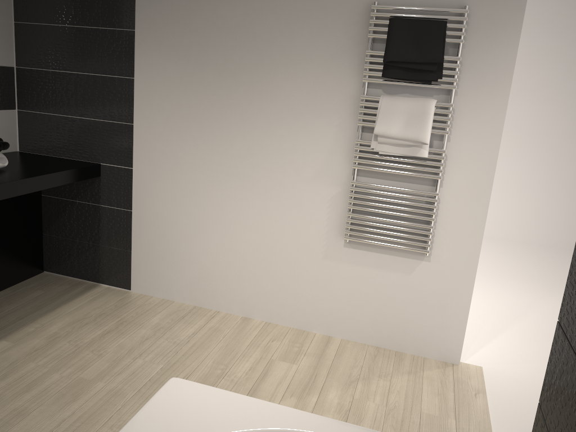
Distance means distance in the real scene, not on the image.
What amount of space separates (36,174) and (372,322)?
2080 mm

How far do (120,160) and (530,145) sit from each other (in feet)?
13.6

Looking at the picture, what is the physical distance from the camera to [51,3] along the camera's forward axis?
3106 mm

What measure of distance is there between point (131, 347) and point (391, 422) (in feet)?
4.60

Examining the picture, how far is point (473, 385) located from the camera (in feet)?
8.62

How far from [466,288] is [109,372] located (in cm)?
191

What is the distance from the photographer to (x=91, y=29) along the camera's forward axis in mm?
3061

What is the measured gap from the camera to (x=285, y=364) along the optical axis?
267cm

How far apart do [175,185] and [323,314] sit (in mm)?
1205

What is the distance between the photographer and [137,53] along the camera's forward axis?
3.01 meters

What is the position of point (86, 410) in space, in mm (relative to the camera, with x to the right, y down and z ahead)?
(-877, 921, 2173)

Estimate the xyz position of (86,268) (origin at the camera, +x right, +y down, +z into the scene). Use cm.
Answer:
(-138, 47, 343)

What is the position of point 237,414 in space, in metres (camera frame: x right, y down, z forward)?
(-0.12, 0.52, 1.20)

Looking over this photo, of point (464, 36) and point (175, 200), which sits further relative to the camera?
point (175, 200)

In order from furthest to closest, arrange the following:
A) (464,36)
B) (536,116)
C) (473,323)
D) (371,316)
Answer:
(536,116) > (473,323) > (371,316) > (464,36)

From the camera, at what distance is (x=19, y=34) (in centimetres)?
322

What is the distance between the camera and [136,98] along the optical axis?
10.1 ft

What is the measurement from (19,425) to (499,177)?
4.88 meters

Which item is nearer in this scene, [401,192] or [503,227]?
[401,192]

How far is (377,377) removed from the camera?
262 centimetres

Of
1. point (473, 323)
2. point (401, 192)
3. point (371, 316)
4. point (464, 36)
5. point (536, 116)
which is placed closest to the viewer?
point (464, 36)

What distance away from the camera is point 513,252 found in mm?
5037
